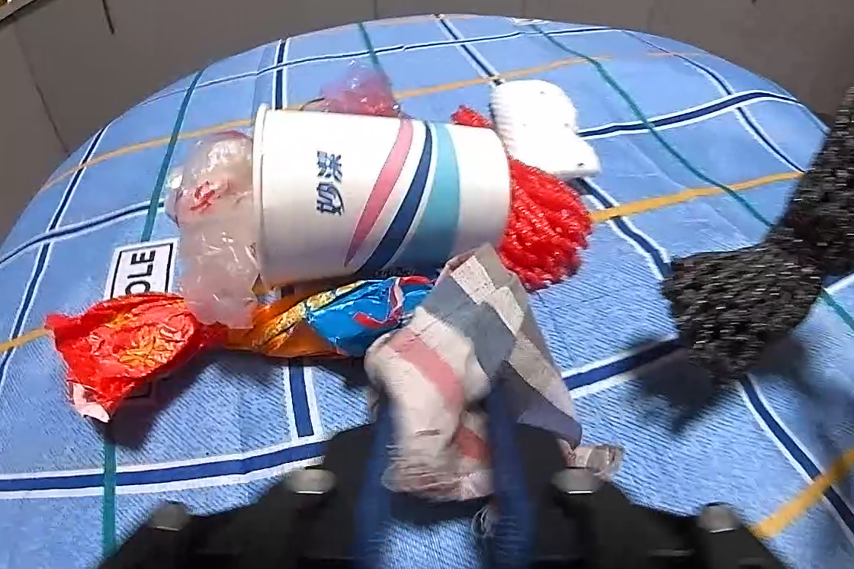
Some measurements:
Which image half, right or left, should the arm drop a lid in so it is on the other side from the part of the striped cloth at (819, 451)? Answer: left
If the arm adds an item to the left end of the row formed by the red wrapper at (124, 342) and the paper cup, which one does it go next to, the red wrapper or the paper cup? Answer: the red wrapper
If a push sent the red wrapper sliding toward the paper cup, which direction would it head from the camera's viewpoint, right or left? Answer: right
